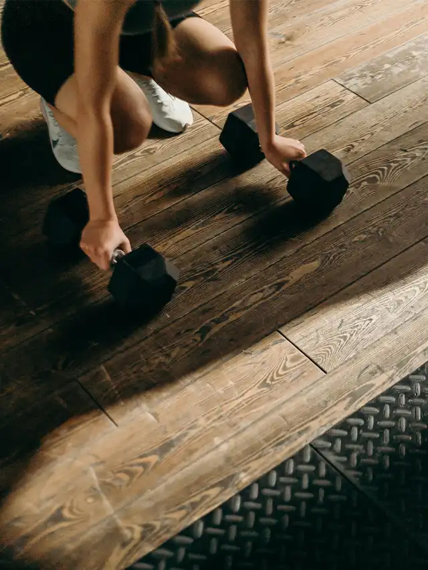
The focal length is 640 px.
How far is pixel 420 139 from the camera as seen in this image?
1769 mm

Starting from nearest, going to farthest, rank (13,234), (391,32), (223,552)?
1. (223,552)
2. (13,234)
3. (391,32)

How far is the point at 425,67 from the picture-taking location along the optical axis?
1.99 meters

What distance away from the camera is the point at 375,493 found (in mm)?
1129

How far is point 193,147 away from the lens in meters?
1.77

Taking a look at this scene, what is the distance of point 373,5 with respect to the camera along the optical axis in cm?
223

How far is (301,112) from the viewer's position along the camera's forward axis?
186 centimetres

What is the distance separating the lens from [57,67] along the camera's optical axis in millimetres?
1396

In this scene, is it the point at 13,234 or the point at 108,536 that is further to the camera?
the point at 13,234

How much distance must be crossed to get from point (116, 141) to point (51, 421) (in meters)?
0.68

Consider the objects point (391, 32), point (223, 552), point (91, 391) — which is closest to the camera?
point (223, 552)

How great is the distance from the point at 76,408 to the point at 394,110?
125cm

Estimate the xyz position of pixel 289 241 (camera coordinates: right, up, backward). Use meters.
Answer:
(0.18, 0.10, -1.54)

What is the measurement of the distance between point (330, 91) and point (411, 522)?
4.22ft

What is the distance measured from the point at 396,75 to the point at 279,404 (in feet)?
3.97

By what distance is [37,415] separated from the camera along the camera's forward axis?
1241mm

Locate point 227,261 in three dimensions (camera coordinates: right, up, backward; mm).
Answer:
(31, 55, -1503)

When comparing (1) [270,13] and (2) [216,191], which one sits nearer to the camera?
(2) [216,191]

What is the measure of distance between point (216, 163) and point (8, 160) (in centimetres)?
57

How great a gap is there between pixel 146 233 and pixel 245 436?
59 centimetres

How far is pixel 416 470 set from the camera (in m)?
1.16

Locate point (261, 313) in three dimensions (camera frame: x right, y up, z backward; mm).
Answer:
(103, -63, -1399)

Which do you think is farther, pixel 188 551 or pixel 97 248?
pixel 97 248
